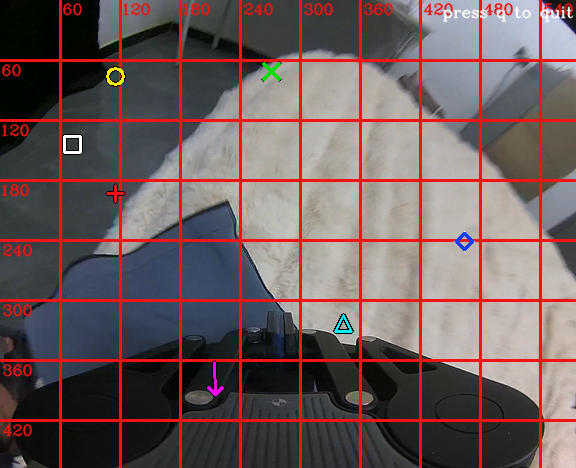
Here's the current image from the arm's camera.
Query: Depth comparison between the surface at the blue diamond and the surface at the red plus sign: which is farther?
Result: The surface at the red plus sign, by depth.
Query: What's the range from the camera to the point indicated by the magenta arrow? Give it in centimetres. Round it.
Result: Looks like 6 cm.
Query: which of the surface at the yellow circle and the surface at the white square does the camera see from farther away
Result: My answer is the surface at the yellow circle.
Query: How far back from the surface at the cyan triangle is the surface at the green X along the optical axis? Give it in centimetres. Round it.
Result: Roughly 17 cm.
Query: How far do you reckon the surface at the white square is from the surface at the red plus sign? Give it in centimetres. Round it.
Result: About 37 cm, straight-line.
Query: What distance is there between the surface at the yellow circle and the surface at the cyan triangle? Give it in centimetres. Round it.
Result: Straight line: 160 cm.
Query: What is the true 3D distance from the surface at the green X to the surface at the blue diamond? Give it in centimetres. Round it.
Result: I'd say 49 cm.
